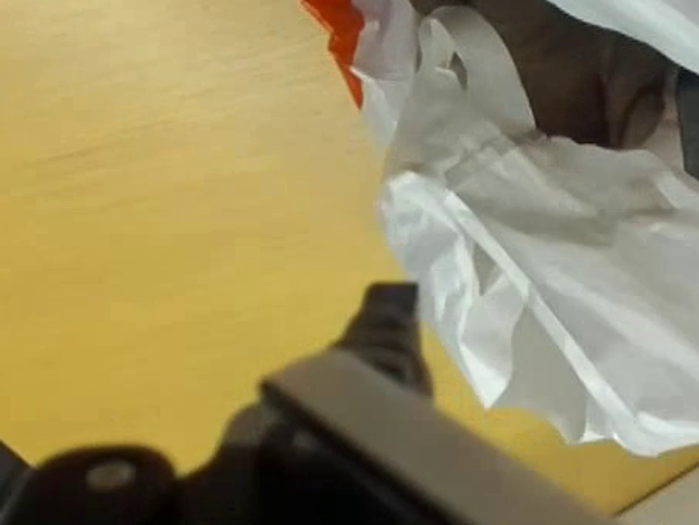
**Question:** Could you figure out which of the surface at <234, 33> and the surface at <357, 257> is farther away?
**Answer:** the surface at <357, 257>

**Question:** What depth does the camera see the surface at <19, 359> at? Roughly is fine.
**Answer:** 0.73 m

**Question:** depth from camera for the surface at <131, 254>
Roughly is fine.
**Answer:** 0.65 m

**Question:** quick q: the surface at <209, 273> under 0.4 m from the cam?
**Answer:** nope

